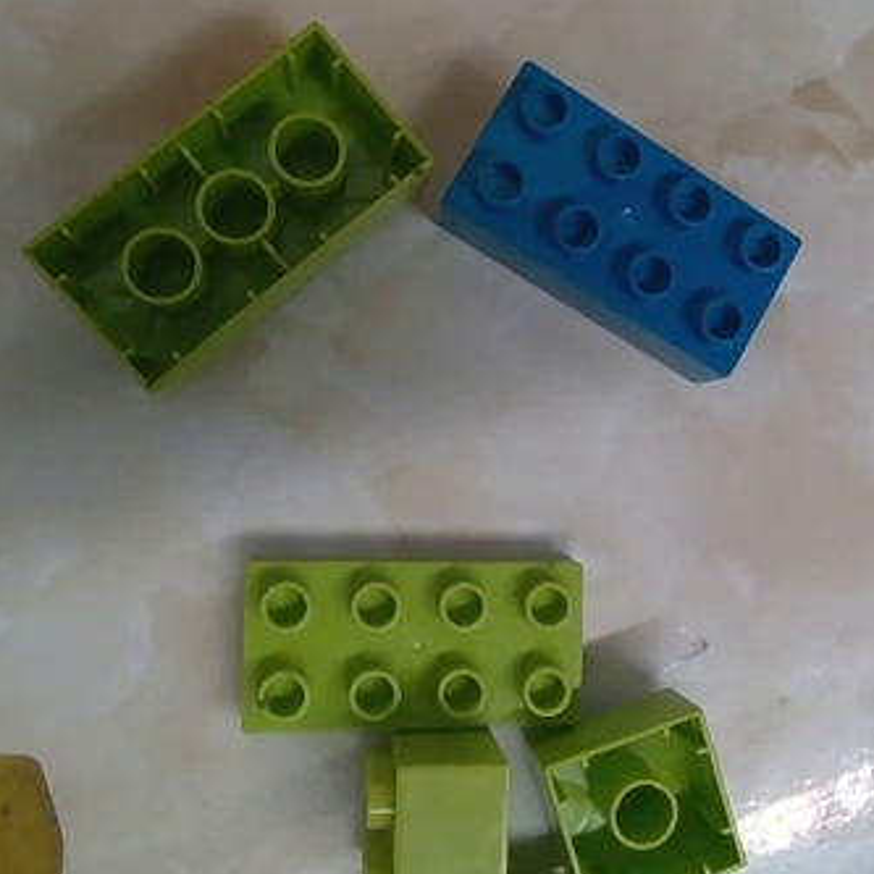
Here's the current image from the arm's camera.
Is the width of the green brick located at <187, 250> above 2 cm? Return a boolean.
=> True
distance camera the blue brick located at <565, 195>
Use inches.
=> 7.5
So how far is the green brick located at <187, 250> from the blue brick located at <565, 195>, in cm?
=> 6.8
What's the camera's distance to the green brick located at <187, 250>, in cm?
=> 18.1
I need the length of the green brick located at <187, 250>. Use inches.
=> 2.5
